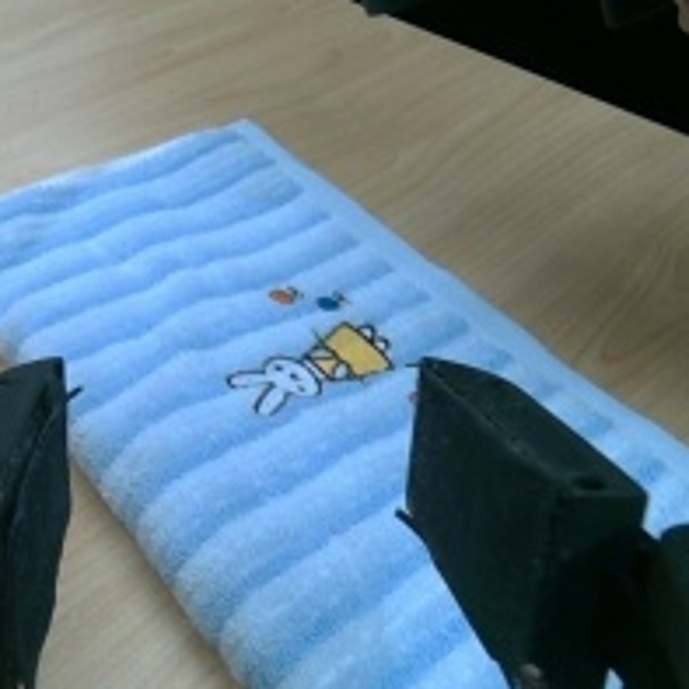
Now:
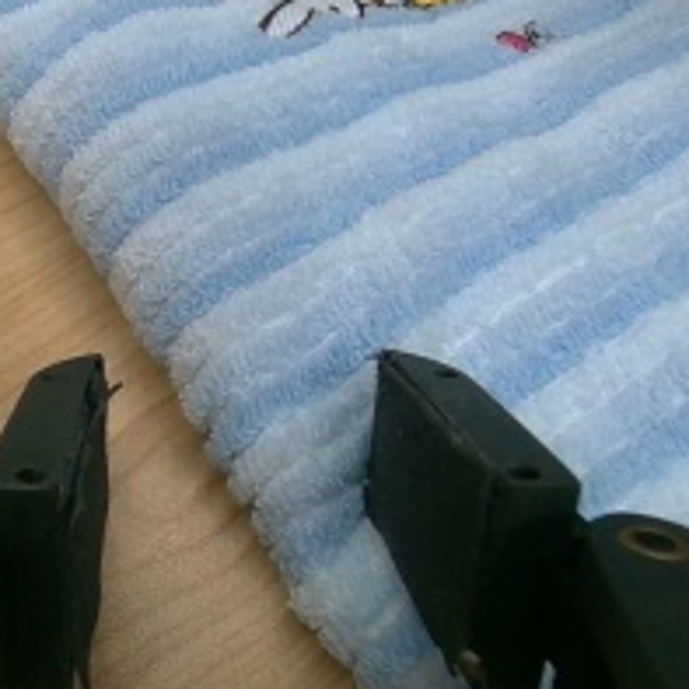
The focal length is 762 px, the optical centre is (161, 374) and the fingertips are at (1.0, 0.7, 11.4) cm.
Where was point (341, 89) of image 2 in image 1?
[309, 451]
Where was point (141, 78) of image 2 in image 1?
[183, 456]
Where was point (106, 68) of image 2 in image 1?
[161, 449]
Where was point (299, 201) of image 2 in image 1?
[287, 532]
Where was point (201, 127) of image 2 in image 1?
[222, 487]
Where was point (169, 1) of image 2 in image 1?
[195, 399]
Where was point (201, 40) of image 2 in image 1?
[218, 424]
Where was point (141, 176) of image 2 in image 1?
[188, 523]
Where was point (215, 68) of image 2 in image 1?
[228, 444]
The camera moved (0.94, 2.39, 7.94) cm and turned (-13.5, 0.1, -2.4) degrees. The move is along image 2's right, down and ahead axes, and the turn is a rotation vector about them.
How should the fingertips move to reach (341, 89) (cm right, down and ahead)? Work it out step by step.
Match in image 1: (309, 451)
Lens distortion: small
Without the rotation = (309, 451) rotated by (13.5, -0.1, 2.4) degrees = (308, 277)
Disparity in y = 277 - 89 = 188 px
Pixels from centre = 277 - 374 = -97 px
Depth = (focal length * move down - pixels from centre * move ahead) / disparity = (762 * 2.39 - (-97) * 7.94) / 188 = (1821.18 - (-770.18)) / 188 = 2591.36 / 188 = 13.8 cm
Right of the camera = (x - centre x) * depth / focal length = (341 - 161) * 13.8 / 762 = 3.3 cm
Down from the camera = (y - centre y) * depth / focal length = (89 - 374) * 13.8 / 762 = -5.2 cm
From the fingertips = (right, down, depth) - fingertips = (3.3, -5.2, 13.8) - (1.0, 0.7, 11.4) = (2.3, -5.9, 2.4) cm
Between the fingers? no
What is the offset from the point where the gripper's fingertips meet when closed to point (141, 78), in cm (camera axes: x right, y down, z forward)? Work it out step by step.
Match in image 1: (183, 456)
Lens distortion: small
Without the rotation = (183, 456) rotated by (13.5, -0.1, 2.4) degrees = (182, 276)
Disparity in y = 276 - 78 = 198 px
Pixels from centre = 276 - 374 = -98 px
Depth = (focal length * move down - pixels from centre * move ahead) / disparity = (762 * 2.39 - (-98) * 7.94) / 198 = (1821.18 - (-778.12)) / 198 = 2599.3 / 198 = 13.1 cm
Right of the camera = (x - centre x) * depth / focal length = (141 - 161) * 13.1 / 762 = -0.3 cm
Down from the camera = (y - centre y) * depth / focal length = (78 - 374) * 13.1 / 762 = -5.1 cm
From the fingertips = (right, down, depth) - fingertips = (-0.3, -5.1, 13.1) - (1.0, 0.7, 11.4) = (-1.3, -5.8, 1.7) cm
Between the fingers? no
